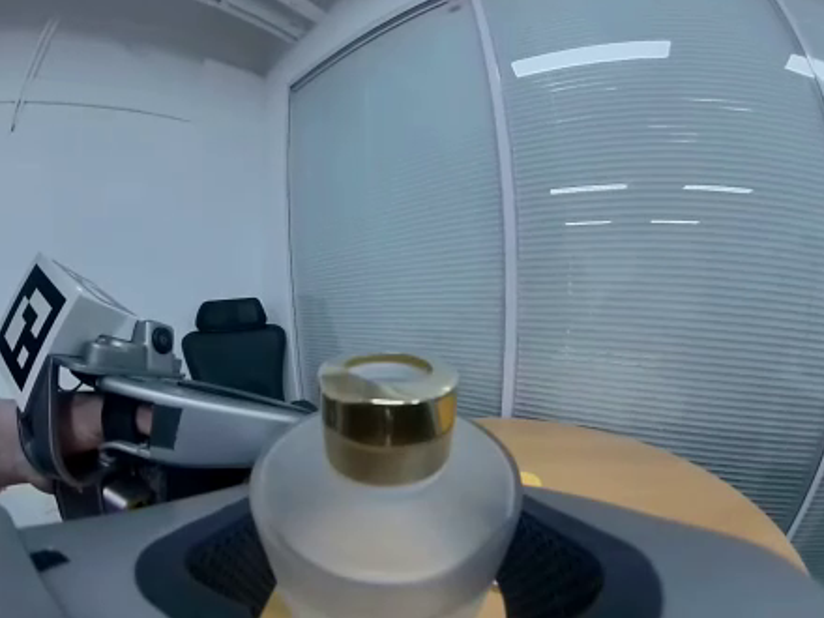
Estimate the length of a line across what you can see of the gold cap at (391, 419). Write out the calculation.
Physical size ~ 2.9 cm
Endpoints: (323, 419), (454, 419)
Apparent size = 454 - 323 = 131 px
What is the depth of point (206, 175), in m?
1.225
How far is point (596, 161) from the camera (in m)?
0.602
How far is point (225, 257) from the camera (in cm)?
137.3
